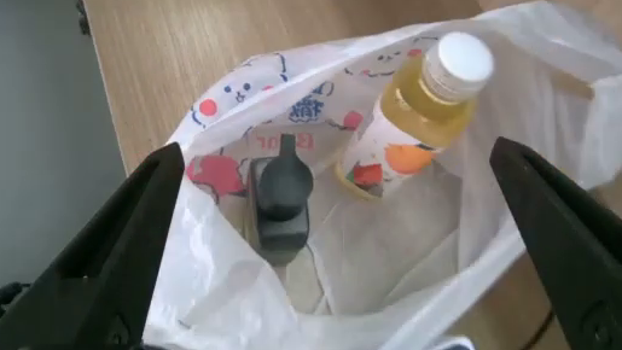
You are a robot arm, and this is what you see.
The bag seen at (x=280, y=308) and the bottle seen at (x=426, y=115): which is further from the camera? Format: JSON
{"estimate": "bottle"}

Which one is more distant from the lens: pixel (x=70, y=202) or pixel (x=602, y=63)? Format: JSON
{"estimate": "pixel (x=70, y=202)"}

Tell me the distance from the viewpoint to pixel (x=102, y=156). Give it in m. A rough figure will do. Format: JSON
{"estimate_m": 1.07}

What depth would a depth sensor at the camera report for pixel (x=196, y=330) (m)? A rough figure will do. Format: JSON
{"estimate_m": 0.22}

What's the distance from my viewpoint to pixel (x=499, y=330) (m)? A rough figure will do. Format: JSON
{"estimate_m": 0.37}

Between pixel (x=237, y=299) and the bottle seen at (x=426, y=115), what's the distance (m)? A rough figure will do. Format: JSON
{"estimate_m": 0.17}

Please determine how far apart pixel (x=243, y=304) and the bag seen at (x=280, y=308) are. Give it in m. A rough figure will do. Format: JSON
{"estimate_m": 0.02}

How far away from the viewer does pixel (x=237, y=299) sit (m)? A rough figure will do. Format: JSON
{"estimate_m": 0.22}

